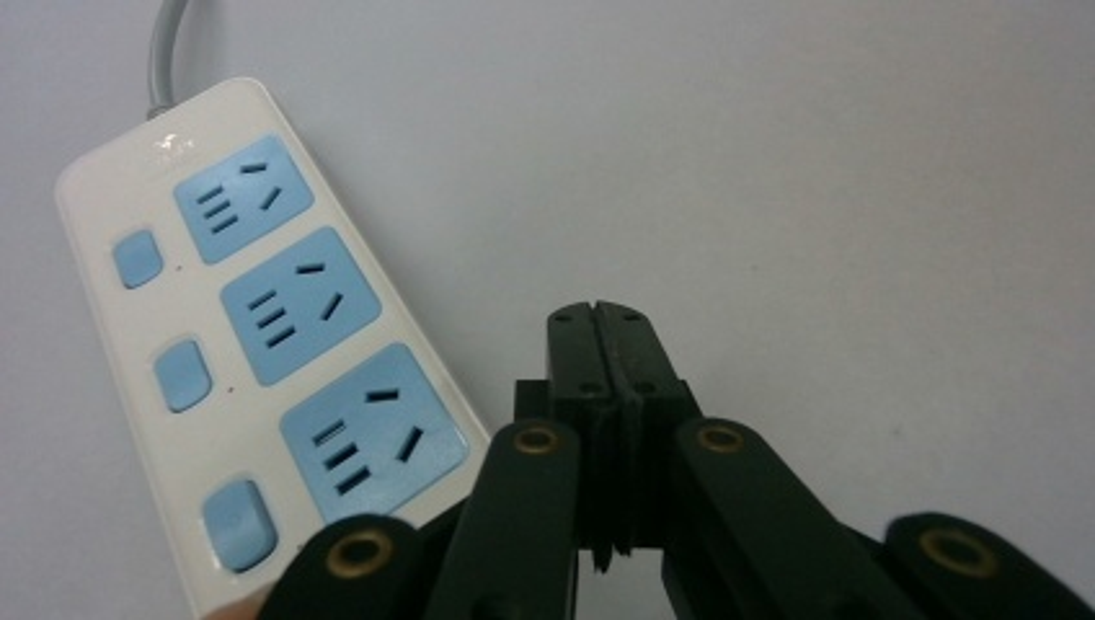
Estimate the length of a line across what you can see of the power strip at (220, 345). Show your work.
True size ≈ 7.1 cm
Endpoints: (121, 387), (385, 277)
Size in pixels = √((385 − 121)² + (387 − 277)²) = 286 px
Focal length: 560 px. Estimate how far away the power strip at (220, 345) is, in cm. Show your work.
Distance from the camera = focal length × true size / size in pixels = 560 × 7.1 / 286 = 13.9 cm
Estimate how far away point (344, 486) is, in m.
0.122
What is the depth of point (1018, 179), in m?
0.173
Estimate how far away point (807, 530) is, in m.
0.056
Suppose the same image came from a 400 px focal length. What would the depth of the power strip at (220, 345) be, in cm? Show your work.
Distance from the camera = focal length × true size / size in pixels = 400 × 7.1 / 286 = 9.9 cm
